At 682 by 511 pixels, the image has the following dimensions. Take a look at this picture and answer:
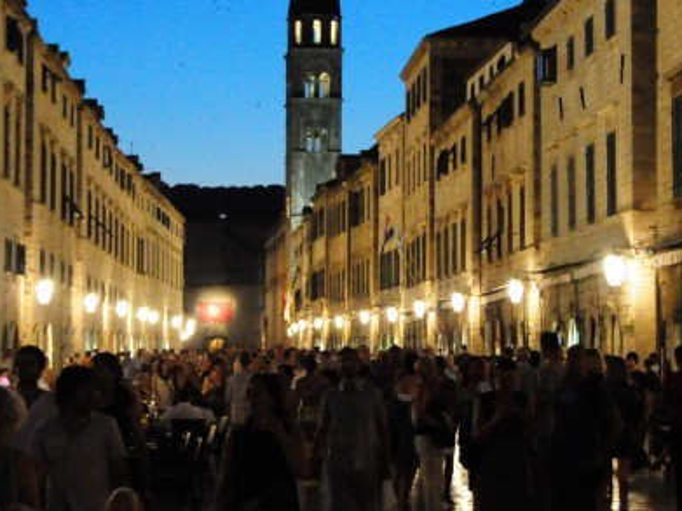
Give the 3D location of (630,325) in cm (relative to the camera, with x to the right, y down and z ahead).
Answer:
(580, 139, 4123)

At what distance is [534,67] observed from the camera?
2099 inches

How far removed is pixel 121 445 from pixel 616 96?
32.8 meters

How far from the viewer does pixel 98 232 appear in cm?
7742

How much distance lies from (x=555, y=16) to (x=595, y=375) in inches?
1398

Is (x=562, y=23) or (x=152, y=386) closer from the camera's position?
(x=152, y=386)

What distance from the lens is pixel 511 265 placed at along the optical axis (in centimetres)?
5756

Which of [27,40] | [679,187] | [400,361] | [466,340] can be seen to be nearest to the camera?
[400,361]

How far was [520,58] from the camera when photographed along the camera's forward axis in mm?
56187

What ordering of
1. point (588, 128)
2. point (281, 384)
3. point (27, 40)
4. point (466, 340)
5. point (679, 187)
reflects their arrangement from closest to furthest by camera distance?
point (281, 384)
point (679, 187)
point (588, 128)
point (27, 40)
point (466, 340)

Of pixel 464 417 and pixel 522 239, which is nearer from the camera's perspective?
pixel 464 417

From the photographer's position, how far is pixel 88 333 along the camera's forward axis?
72.9 meters

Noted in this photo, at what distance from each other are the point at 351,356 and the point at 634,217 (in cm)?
2321

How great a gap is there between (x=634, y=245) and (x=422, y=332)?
36493 millimetres

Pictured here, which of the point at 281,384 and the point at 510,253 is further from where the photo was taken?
the point at 510,253

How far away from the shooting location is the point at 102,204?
79922 millimetres

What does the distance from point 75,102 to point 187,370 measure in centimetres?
3584

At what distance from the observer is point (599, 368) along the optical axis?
17.1 meters

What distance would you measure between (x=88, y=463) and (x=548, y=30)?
41891 millimetres

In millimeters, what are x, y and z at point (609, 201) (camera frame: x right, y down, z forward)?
(5734, -1152, 43806)

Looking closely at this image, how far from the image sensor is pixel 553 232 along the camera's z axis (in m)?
51.5

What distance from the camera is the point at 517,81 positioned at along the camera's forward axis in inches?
2242

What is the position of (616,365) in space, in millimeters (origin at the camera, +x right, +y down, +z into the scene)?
(2919, 1162, 21834)
